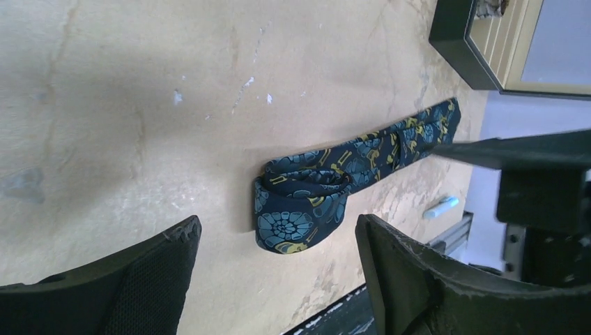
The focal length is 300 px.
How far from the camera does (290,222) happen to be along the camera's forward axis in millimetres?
210

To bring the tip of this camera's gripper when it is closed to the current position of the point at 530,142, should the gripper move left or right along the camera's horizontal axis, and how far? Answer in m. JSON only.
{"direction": "right", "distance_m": 0.137}

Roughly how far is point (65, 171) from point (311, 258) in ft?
0.747

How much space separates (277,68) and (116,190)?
0.450 feet

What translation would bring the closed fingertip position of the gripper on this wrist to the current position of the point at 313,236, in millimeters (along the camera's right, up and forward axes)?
(18, -24, 74)

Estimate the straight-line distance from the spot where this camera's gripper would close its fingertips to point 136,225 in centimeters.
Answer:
9.4

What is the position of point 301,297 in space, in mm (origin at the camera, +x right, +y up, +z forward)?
(2, -133, 312)

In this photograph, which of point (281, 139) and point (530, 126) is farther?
point (530, 126)

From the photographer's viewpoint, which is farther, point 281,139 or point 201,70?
point 281,139

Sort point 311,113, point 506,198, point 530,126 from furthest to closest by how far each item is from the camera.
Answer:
point 530,126 → point 311,113 → point 506,198

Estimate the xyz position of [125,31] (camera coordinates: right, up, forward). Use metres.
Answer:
(-0.089, 0.071, 0.152)

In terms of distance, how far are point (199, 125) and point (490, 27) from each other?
0.439 m

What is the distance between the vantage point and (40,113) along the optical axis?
13.5cm

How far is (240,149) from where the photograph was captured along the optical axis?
0.218 metres

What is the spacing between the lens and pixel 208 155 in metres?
0.200

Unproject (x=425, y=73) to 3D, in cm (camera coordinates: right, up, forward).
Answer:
(17.2, 13.2, 40.8)

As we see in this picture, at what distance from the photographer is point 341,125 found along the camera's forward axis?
29.8 centimetres

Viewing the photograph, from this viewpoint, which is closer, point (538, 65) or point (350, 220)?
point (350, 220)

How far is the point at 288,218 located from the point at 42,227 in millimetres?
134

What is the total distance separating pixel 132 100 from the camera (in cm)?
16.1

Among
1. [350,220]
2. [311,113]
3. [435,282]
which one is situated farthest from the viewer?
[350,220]

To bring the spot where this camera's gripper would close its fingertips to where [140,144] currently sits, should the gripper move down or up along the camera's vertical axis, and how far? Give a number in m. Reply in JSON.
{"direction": "up", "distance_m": 0.040}

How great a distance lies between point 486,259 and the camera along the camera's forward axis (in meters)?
0.737

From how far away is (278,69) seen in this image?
0.227 meters

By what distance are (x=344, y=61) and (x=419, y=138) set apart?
0.617 ft

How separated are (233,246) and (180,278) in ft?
0.366

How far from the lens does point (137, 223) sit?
176 mm
